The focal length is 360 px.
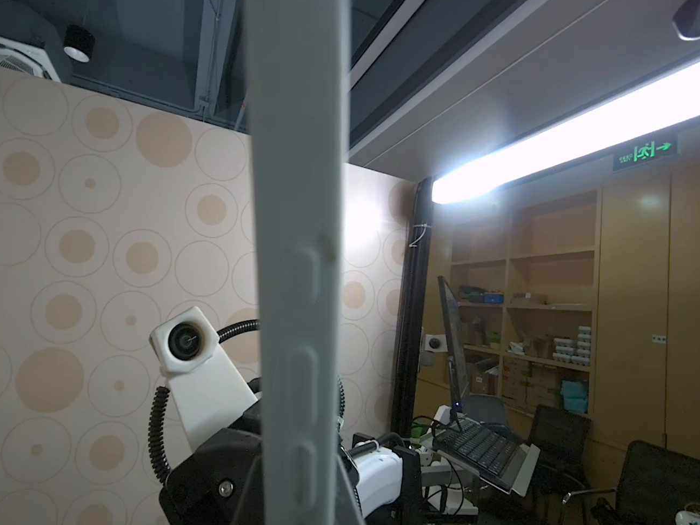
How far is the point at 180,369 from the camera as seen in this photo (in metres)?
0.202

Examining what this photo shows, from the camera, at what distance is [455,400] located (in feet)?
2.259

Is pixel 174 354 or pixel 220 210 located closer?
pixel 174 354

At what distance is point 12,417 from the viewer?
531 mm

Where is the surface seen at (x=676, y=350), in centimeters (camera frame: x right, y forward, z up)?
(218.2, 286.1, -56.4)

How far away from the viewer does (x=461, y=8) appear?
2343 millimetres

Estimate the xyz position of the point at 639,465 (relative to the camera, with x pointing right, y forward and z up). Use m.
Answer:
(1.674, 2.434, -1.122)

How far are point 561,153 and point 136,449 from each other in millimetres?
841

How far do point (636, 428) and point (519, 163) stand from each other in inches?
124.20

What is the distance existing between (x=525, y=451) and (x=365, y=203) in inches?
27.40

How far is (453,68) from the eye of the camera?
2293 mm

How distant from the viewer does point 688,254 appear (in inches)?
114.58

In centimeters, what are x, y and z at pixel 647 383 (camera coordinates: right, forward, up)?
(207.7, 295.7, -81.1)

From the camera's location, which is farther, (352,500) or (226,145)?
(226,145)

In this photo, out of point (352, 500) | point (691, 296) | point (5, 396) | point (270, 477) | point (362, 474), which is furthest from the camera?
point (691, 296)

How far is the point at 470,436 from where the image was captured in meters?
0.880

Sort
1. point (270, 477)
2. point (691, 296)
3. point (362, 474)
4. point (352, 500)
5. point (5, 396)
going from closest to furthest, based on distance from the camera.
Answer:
point (270, 477) → point (352, 500) → point (362, 474) → point (5, 396) → point (691, 296)

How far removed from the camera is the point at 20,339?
54.3 cm

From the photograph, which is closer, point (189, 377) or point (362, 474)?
point (189, 377)

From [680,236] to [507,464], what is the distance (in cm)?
297.3

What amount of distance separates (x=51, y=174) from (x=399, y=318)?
75.6cm

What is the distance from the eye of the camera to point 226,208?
71.3cm

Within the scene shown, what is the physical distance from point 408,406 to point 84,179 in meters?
0.790
